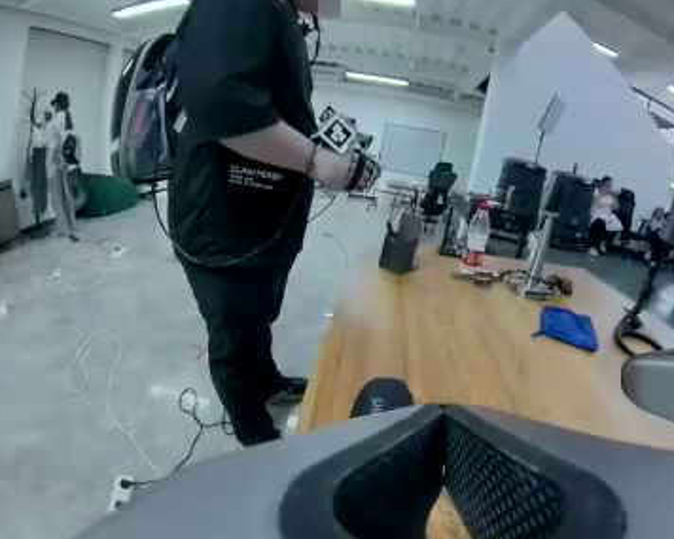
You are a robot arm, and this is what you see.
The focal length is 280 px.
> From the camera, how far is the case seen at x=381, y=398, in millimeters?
Approximately 322 millimeters.
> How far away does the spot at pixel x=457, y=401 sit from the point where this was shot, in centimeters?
Close to 36.9 centimeters.
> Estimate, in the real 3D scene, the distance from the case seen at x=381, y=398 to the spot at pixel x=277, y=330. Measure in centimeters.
About 171.4 centimeters.
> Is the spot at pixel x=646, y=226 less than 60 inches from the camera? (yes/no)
No.
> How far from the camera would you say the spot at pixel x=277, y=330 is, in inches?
77.1 inches from the camera.
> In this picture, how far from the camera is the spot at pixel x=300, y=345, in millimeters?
Depth: 1804 millimeters.
